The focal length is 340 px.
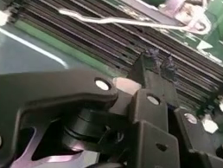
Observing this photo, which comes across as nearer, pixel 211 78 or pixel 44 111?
pixel 44 111

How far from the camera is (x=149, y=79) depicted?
139 millimetres

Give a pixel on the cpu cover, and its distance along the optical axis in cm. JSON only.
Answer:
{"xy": [181, 0], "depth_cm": 18.5}

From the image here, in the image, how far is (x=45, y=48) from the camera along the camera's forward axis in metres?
0.226

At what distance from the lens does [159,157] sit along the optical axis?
0.282ft

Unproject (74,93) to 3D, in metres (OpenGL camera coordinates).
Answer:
(-0.011, -0.003, -0.101)

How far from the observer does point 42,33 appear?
0.222 metres

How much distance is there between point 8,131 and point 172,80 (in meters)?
0.089

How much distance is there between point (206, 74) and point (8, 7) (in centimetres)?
12.6

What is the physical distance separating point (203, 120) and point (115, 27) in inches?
3.25

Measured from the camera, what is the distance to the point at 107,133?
0.111 m

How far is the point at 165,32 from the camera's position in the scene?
0.676 ft

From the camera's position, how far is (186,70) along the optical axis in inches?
8.45

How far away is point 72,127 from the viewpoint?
0.352ft

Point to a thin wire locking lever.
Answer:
[134, 22]

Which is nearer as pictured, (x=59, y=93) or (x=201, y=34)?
(x=59, y=93)

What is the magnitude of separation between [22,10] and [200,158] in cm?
15.4

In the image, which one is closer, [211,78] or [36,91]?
[36,91]

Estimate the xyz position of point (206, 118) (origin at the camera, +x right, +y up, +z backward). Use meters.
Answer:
(0.062, -0.022, -0.220)
